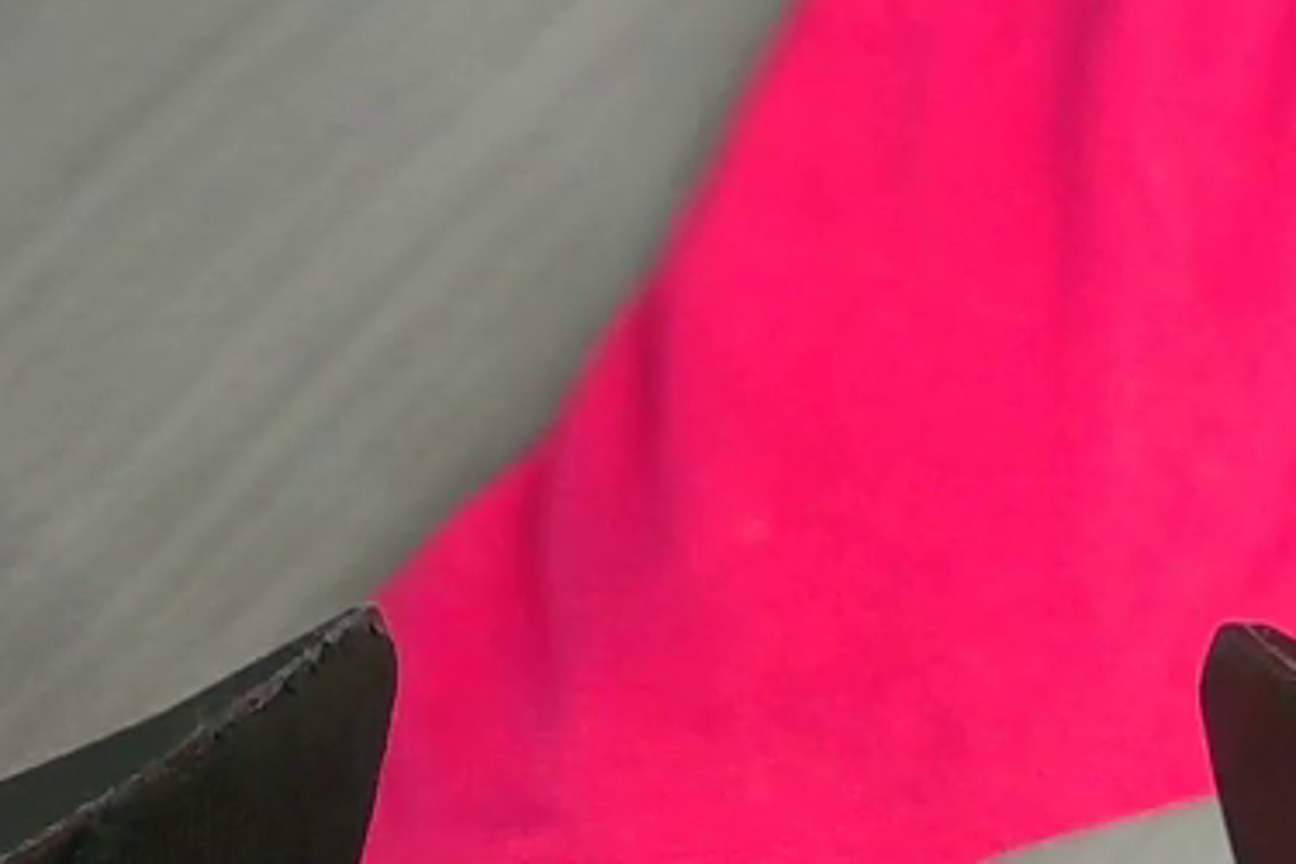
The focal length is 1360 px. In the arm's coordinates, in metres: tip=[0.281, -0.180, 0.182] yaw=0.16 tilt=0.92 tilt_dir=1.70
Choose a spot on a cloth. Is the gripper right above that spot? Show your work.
Cloth: at (1093, 316)
Where the gripper would land: (786, 579)
Gap right in the image ≈ 0.071 m
Gap up in the image ≈ 0.061 m
Image right, in the arm's axes = (cos(yaw), sin(yaw)) = (cos(0.16), sin(0.16)) = (0.987, 0.159)
Image up, in the arm's axes = (-sin(yaw), cos(yaw)) = (-0.159, 0.987)
Move = gap right * image right + gap up * image up = 0.071 * (0.987, 0.159) + 0.061 * (-0.159, 0.987) = (0.060, 0.071) m
Target = tip + move = (0.281, -0.180) + (0.060, 0.071) = (0.341, -0.109) m
Distance to move = sqrt(0.060^2 + 0.071^2) = 0.093 m
Lined up (within 0.02 m)? 0.093 >= 0.02, so no
